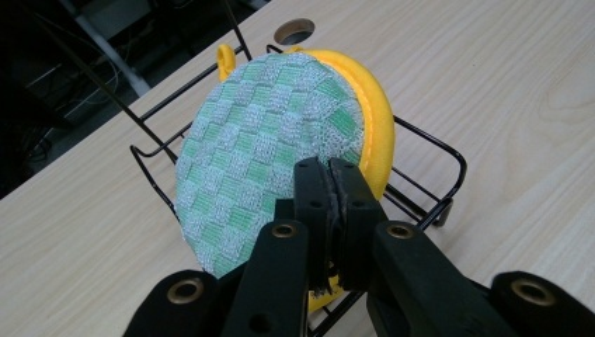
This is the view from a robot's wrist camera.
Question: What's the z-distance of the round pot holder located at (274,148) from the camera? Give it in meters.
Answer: 0.128

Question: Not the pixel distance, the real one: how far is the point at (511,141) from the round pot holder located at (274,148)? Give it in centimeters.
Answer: 18.8

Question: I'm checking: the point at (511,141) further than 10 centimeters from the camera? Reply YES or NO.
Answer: YES

